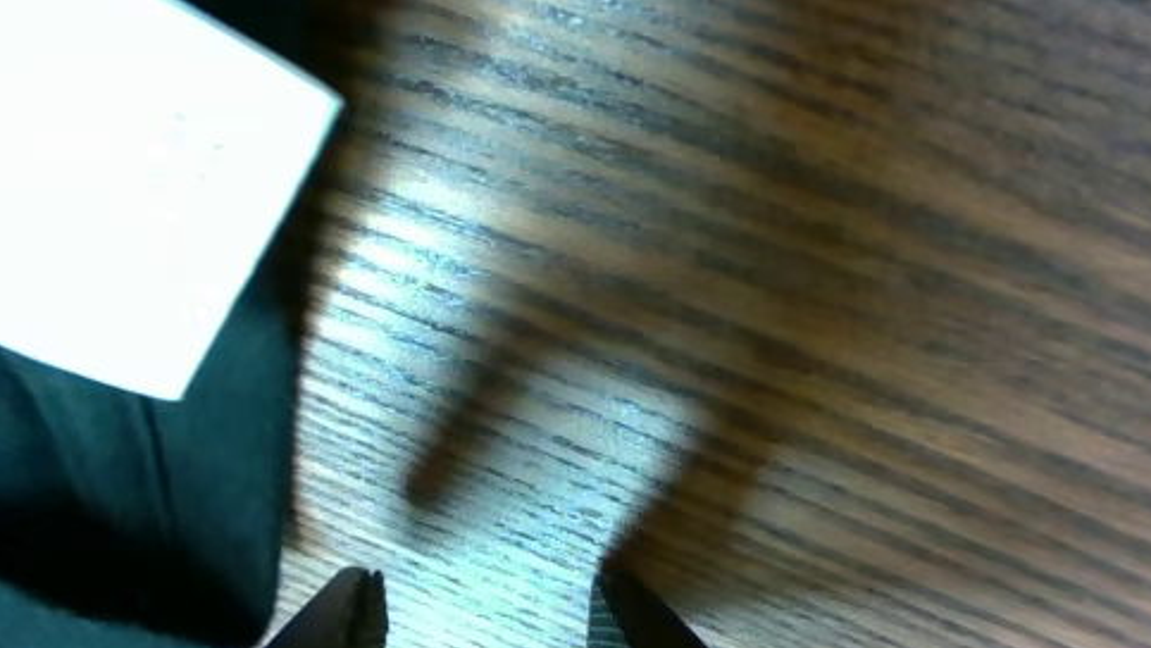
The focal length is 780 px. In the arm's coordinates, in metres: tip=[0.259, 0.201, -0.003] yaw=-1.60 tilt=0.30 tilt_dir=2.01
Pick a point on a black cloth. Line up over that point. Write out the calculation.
Black cloth: at (5, 520)
Spot straight below the gripper: (498, 565)
Offset right in the image: about -0.077 m
Offset up in the image: about -0.007 m (measured parallel to the ground, though from here the point appears above the landing spot)
Image right, in the arm's axes = (cos(yaw), sin(yaw)) = (cos(-1.60), sin(-1.60)) = (-0.029, -1.000)
Image up, in the arm's axes = (-sin(yaw), cos(yaw)) = (1.000, -0.029)
Move = offset right * image right + offset up * image up = -0.077 * (-0.029, -1.000) + (-0.007) * (1.000, -0.029) = (-0.005, 0.077) m
New position = tip + move = (0.259, 0.201) + (-0.005, 0.077) = (0.254, 0.278) m
Distance to move = sqrt((-0.005)^2 + 0.077^2) = 0.077 m
Already lined up (within 0.02 m)? 0.077 >= 0.02, so no
